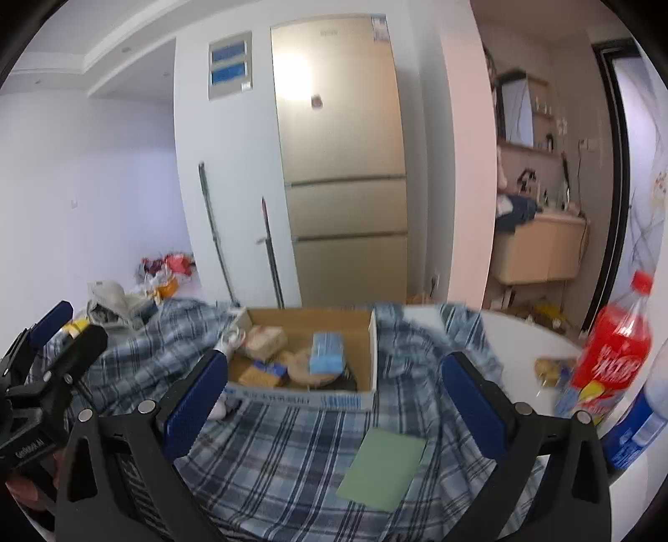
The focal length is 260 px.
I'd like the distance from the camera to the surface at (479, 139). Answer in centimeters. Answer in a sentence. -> The distance from the camera to the surface at (479, 139) is 93.6 cm.
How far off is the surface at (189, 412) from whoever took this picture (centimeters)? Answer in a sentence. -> Measured from the camera, the surface at (189, 412) is 6.8 cm away.
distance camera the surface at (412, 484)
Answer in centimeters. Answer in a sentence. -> From the lens, the surface at (412, 484) is about 17.9 cm away.
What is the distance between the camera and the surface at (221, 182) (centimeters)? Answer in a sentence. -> Looking through the camera, the surface at (221, 182) is about 153.4 cm away.
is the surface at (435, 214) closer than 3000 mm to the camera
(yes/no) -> yes
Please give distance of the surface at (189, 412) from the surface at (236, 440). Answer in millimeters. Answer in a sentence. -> The distance from the surface at (189, 412) to the surface at (236, 440) is 254 mm.
